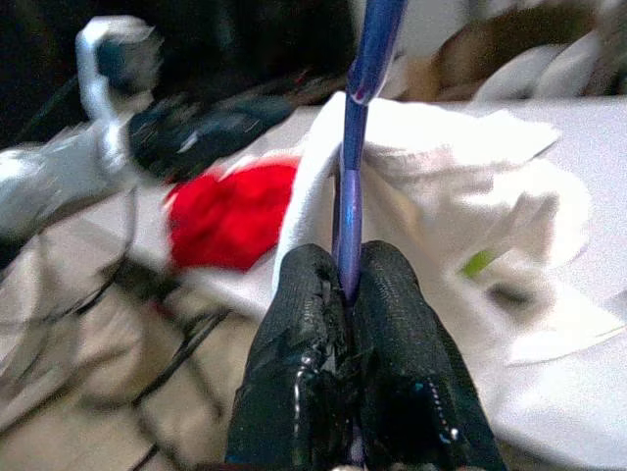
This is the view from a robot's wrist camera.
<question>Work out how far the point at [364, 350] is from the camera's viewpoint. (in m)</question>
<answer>approximately 0.064 m</answer>
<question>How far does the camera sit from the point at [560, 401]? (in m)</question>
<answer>approximately 0.263 m</answer>
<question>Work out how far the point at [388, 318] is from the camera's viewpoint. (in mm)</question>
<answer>approximately 65 mm</answer>
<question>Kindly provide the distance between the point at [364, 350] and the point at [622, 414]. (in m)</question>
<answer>approximately 0.279 m</answer>
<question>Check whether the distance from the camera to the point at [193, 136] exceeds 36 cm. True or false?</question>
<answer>false</answer>
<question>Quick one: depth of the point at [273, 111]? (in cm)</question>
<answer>approximately 29.0 cm</answer>
